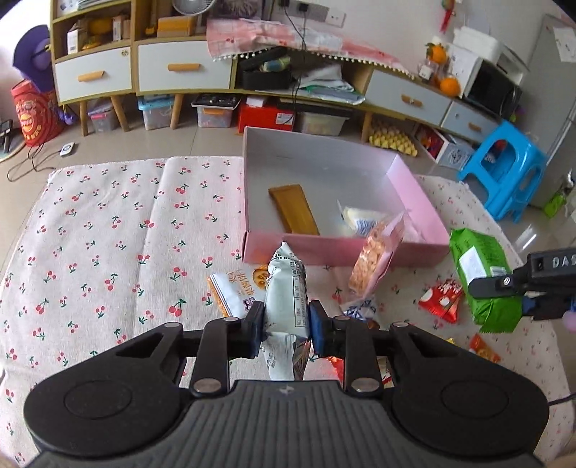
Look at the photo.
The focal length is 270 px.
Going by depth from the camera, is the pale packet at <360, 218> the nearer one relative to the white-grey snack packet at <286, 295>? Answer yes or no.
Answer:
No.
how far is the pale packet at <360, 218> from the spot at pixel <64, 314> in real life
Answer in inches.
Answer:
I get 12.9 in.
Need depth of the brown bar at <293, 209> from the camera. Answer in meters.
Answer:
That's 0.299 m.
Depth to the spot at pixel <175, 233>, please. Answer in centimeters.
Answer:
Roughly 26.4 cm from the viewpoint.
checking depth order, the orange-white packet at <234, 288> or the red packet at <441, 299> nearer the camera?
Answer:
The orange-white packet is in front.
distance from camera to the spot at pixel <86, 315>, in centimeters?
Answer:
About 18.7 cm from the camera.
